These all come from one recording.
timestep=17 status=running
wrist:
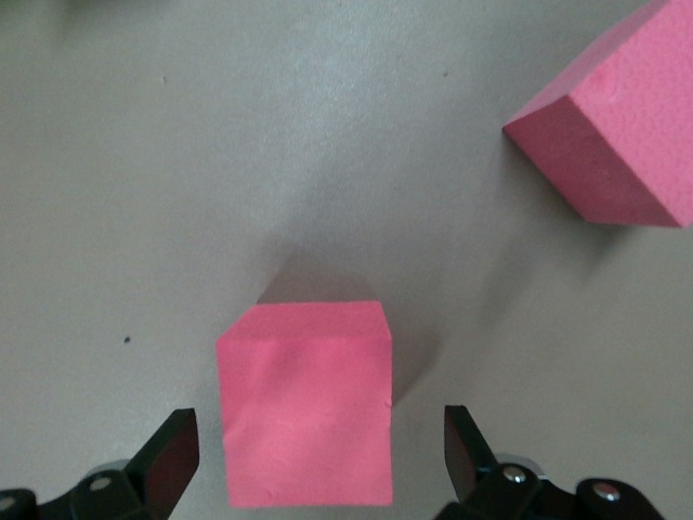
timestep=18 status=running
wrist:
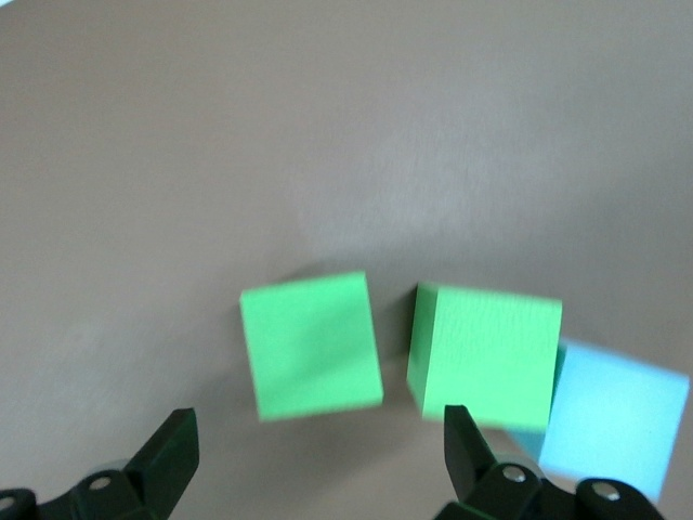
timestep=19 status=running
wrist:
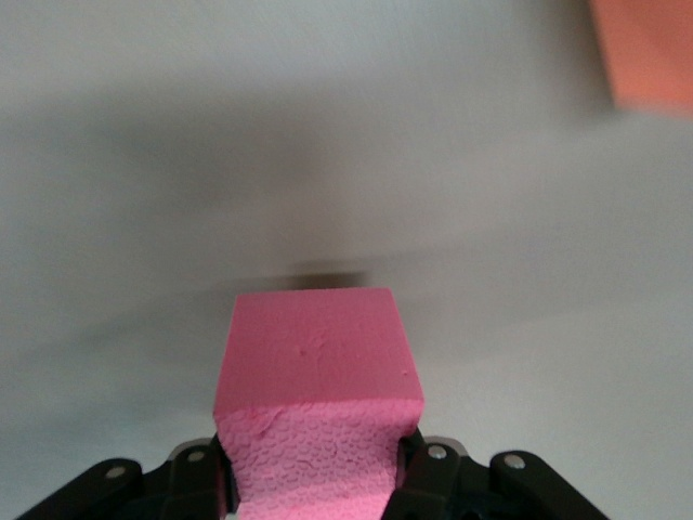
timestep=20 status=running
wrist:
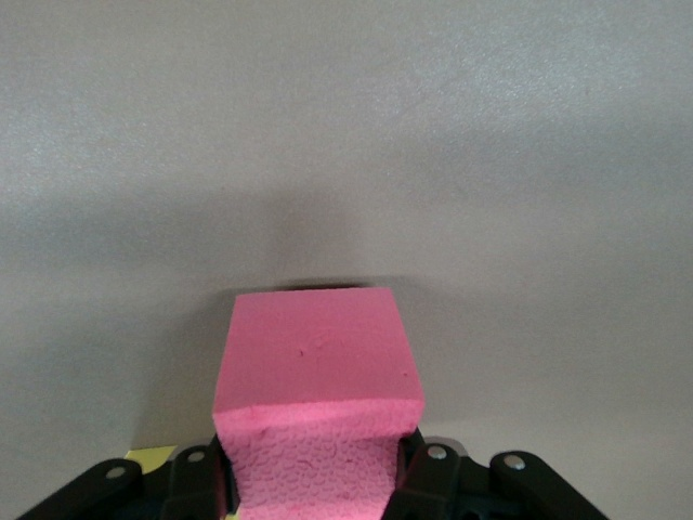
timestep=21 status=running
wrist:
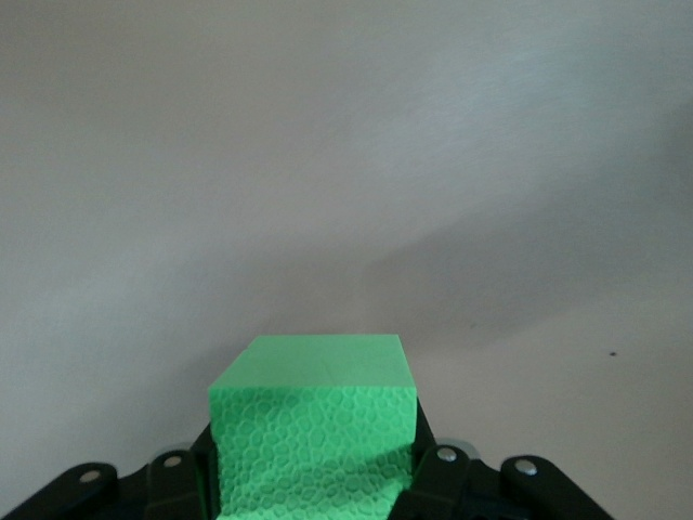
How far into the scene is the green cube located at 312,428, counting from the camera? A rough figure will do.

119 millimetres

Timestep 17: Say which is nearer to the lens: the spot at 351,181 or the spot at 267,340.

The spot at 267,340

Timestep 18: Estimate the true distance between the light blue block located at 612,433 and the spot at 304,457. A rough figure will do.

169 millimetres

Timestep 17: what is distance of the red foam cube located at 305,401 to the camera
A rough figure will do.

140 millimetres

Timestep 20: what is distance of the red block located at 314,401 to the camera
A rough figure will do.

109 millimetres

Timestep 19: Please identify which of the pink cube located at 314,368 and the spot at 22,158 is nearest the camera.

The pink cube located at 314,368

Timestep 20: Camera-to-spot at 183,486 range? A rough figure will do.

100 millimetres

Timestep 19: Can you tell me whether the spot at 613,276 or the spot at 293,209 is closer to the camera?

The spot at 293,209

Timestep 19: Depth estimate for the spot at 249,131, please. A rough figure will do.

154 millimetres

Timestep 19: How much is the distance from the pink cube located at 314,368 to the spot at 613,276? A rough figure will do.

166 millimetres

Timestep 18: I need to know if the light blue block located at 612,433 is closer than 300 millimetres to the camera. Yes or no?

Yes

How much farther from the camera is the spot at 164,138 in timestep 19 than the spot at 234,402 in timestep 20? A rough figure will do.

43 millimetres

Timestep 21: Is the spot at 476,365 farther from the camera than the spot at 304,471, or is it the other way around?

The spot at 476,365

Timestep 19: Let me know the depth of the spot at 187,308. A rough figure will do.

184 millimetres

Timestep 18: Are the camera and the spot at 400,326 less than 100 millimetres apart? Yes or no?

No

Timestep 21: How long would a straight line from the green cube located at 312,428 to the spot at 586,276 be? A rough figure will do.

218 millimetres

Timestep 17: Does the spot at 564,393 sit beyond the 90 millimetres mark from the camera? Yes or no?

Yes

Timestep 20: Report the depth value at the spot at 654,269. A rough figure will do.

191 millimetres

